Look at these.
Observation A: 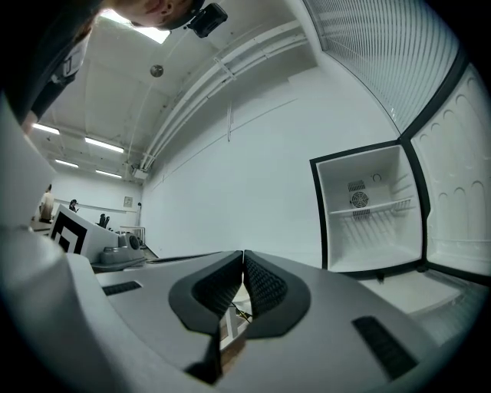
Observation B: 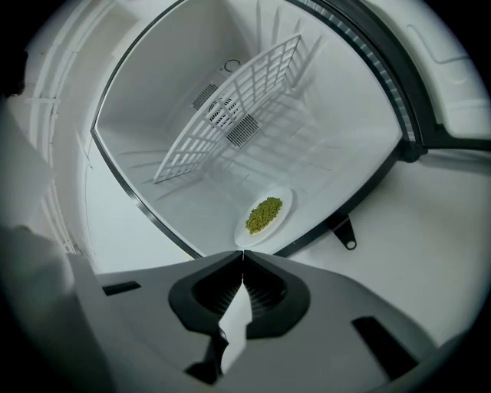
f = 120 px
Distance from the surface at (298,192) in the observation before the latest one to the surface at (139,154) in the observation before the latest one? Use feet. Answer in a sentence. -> I get 16.3 feet.
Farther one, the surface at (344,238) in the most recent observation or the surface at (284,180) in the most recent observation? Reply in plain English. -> Looks like the surface at (284,180) in the most recent observation.
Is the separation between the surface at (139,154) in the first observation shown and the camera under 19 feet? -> Yep.
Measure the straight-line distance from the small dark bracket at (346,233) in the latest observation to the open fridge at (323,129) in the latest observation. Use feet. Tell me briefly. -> Just about 0.9 feet.
